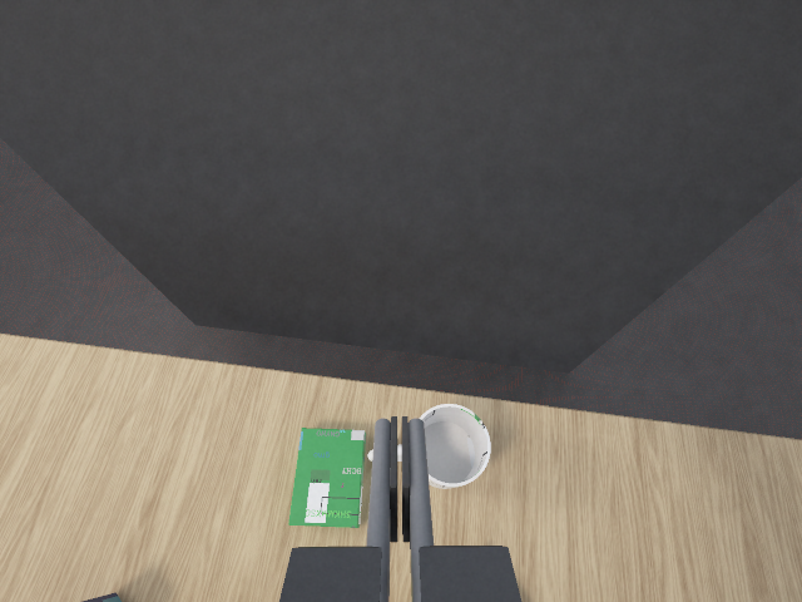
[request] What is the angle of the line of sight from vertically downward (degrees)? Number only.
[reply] 27
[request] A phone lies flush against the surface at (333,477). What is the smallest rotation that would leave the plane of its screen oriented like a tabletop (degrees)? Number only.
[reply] 0
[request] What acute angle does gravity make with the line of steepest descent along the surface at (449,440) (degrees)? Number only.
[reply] 90
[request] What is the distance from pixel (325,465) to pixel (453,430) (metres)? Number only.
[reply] 0.13
